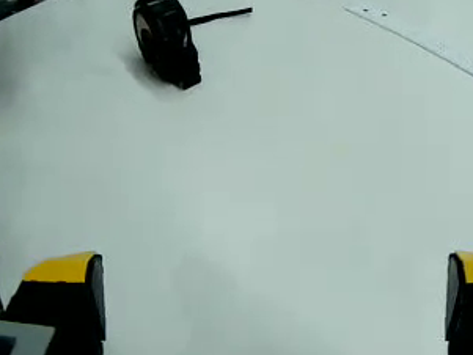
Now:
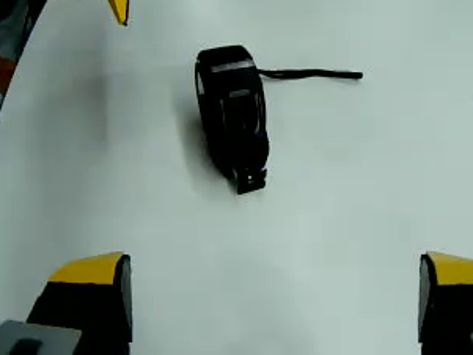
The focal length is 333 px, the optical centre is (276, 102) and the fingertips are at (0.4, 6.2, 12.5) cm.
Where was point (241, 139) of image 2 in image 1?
[177, 48]
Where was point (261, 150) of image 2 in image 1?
[193, 56]
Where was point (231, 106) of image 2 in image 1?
[167, 21]
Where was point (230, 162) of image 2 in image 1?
[172, 72]
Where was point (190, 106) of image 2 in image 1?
[131, 52]
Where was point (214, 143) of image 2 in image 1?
[156, 65]
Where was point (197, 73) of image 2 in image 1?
[136, 17]
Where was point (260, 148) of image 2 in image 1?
[192, 54]
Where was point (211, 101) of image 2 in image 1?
[151, 28]
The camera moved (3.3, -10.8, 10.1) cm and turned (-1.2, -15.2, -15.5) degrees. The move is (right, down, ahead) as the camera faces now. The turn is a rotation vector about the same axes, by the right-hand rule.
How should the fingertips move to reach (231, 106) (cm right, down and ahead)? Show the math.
In image 1: (167, 21)
Lens distortion: too large to triangulate
Depth by eye: about 24.2 cm
Right of the camera = (x - centre x) * depth / focal length = (231 - 276) * 24.2 / 333 = -3.3 cm
Down from the camera = (y - centre y) * depth / focal length = (106 - 102) * 24.2 / 333 = 0.3 cm
Offset = (right, down, depth) - fingertips = (-3.3, 0.3, 24.2) - (0.4, 6.2, 12.5) = (-3.7, -5.9, 11.7) cm
Is that point where the fingertips would close? no
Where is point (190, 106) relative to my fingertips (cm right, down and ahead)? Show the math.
In image 1: (131, 52)
Lens distortion: too large to triangulate
Depth by eye: about 33.2 cm
Right of the camera = (x - centre x) * depth / focal length = (190 - 276) * 33.2 / 333 = -8.6 cm
Down from the camera = (y - centre y) * depth / focal length = (106 - 102) * 33.2 / 333 = 0.4 cm
Offset = (right, down, depth) - fingertips = (-8.6, 0.4, 33.2) - (0.4, 6.2, 12.5) = (-9.0, -5.8, 20.7) cm
Is that point where the fingertips would close? no
